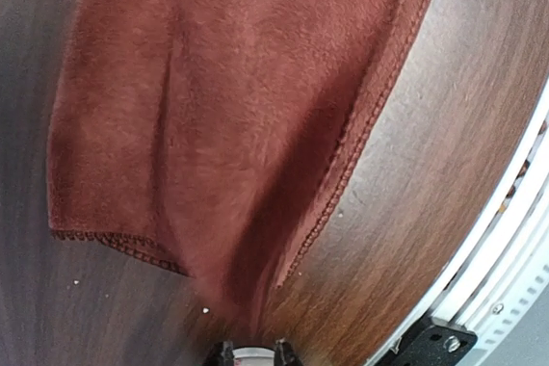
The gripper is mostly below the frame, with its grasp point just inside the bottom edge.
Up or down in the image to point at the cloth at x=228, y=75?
Up
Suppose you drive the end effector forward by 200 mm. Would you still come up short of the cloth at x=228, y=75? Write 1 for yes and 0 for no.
0
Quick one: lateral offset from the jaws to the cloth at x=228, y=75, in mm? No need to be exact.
Left 10 mm
